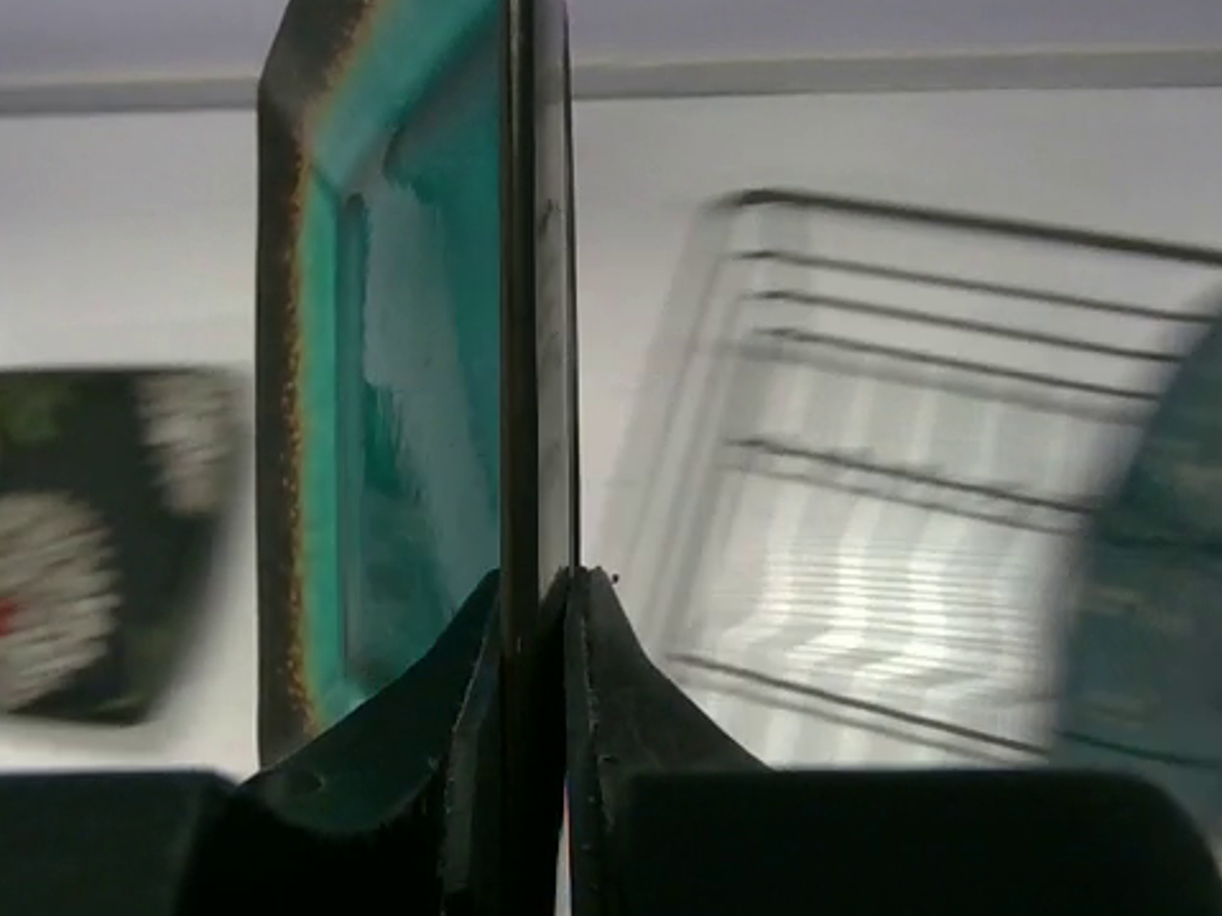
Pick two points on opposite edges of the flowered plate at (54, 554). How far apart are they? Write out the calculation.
Real size ≈ 19.0 cm
Opposite edges: (4, 713), (113, 370)
Apparent size = √((113 − 4)² + (713 − 370)²) = 360 px
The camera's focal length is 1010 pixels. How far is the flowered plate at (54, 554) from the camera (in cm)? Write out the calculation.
Distance from the camera = focal length × real size ÷ apparent size = 1010 × 19.0 ÷ 360 = 53.3 cm
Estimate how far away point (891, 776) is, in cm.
3.4
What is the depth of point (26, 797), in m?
0.034
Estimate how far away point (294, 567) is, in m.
0.267
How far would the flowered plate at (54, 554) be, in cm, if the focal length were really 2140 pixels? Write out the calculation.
Distance from the camera = focal length × real size ÷ apparent size = 2140 × 19.0 ÷ 360 = 112.9 cm
